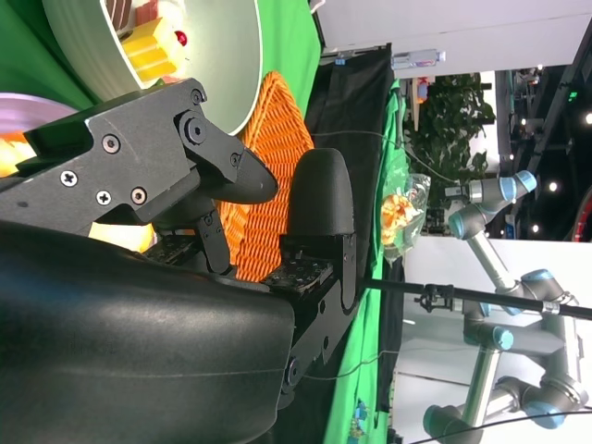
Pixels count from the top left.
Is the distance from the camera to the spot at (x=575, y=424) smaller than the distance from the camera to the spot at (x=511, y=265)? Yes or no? Yes
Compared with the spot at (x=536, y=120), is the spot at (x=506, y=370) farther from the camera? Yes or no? No
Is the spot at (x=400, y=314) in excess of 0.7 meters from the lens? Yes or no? Yes
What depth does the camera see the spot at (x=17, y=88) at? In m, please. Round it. 0.2
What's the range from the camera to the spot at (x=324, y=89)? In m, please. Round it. 1.2
